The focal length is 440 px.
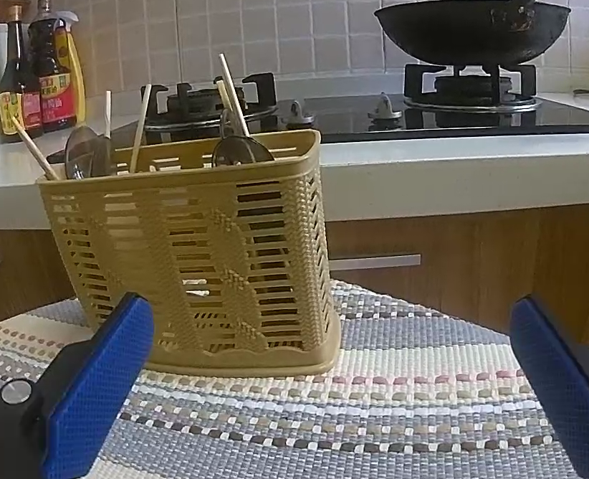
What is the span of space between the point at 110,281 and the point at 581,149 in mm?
410

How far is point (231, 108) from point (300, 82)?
0.666 meters

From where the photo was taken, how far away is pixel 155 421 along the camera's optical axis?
0.255 meters

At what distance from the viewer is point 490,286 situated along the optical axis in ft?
1.349

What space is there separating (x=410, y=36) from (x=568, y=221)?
0.349 meters

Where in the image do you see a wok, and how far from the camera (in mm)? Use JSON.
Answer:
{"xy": [473, 26], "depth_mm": 480}

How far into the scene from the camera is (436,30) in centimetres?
51.7

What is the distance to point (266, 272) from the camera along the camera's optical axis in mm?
253

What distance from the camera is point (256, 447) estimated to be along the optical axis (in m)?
0.232

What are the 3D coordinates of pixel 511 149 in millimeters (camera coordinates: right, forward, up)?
(193, 354, 77)

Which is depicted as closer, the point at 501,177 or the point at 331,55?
the point at 501,177

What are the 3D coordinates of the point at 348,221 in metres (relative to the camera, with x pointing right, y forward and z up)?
(0.047, 0.380, 0.016)

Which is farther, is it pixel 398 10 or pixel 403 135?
pixel 398 10

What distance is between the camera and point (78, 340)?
0.339 meters

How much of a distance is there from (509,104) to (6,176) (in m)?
0.657

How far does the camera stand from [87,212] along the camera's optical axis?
0.830 feet

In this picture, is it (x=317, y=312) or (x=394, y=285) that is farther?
(x=394, y=285)

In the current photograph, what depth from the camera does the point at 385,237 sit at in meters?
0.386

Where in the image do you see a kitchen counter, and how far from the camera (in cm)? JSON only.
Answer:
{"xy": [481, 159], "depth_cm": 33.9}
